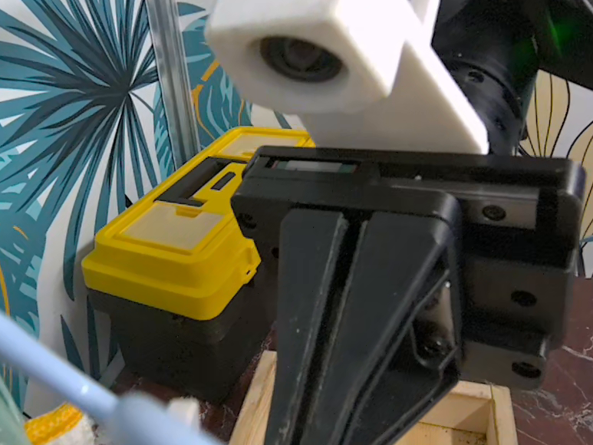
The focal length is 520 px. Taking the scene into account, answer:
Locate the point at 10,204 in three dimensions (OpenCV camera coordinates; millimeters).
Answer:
(-288, -17, 477)

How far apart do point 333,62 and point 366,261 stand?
59mm

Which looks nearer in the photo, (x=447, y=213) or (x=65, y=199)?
(x=447, y=213)

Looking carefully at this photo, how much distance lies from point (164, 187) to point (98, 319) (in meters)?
0.182

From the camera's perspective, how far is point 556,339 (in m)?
0.169

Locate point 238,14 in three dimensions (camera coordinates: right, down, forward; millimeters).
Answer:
(-12, -37, 99)

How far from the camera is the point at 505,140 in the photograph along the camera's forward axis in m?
0.194

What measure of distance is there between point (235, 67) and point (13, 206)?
46.4 cm

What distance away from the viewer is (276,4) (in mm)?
96

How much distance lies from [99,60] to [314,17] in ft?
1.968

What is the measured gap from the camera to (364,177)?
16.0 centimetres

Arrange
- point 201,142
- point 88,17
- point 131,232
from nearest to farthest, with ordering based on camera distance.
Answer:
point 131,232 < point 88,17 < point 201,142

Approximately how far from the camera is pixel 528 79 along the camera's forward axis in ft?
0.734

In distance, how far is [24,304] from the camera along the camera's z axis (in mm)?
501

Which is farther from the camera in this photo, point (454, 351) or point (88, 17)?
point (88, 17)

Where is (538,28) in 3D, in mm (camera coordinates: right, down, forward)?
(91, -71, 218)

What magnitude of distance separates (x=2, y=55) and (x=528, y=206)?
0.491 metres

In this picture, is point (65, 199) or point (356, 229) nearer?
point (356, 229)

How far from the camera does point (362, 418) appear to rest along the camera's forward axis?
153 millimetres

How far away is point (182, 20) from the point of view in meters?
0.740

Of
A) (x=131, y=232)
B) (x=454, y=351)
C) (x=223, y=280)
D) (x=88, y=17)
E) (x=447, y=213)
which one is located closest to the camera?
(x=447, y=213)

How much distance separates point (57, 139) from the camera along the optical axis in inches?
21.46

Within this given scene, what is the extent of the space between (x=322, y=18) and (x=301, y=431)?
9.6 centimetres
